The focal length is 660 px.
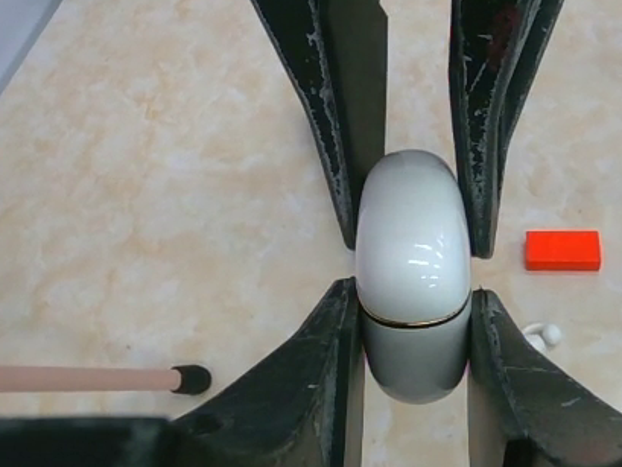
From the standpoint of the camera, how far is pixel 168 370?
43.8 cm

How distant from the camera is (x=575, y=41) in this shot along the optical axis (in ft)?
1.821

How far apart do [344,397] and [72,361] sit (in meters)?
0.446

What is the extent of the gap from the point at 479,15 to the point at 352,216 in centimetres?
5.6

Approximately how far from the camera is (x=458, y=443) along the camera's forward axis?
1.292ft

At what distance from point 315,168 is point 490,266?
0.173 meters

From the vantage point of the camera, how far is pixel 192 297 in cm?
50.8

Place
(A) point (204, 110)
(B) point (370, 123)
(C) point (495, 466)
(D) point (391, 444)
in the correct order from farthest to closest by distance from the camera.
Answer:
(A) point (204, 110) → (D) point (391, 444) → (B) point (370, 123) → (C) point (495, 466)

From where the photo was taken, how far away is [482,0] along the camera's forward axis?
112 millimetres

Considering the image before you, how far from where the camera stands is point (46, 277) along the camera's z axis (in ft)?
1.823

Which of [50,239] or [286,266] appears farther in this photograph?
[50,239]

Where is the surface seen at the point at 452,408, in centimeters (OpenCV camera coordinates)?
(8.9, 11.0, 40.7)

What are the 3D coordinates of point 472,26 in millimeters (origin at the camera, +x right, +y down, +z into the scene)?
(29, -38, 116)

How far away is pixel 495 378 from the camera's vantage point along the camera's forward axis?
0.296 feet

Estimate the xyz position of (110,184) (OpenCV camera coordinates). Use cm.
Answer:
(-16.9, -4.2, 59.9)

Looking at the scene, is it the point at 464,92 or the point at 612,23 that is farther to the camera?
the point at 612,23

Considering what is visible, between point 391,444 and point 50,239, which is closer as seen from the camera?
point 391,444

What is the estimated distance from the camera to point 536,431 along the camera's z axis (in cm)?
6.9

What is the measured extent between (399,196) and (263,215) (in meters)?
0.409

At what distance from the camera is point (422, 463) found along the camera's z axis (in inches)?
15.51

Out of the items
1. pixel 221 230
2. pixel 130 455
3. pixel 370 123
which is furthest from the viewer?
pixel 221 230

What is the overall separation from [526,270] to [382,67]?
0.314 metres

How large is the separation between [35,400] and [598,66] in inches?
20.06
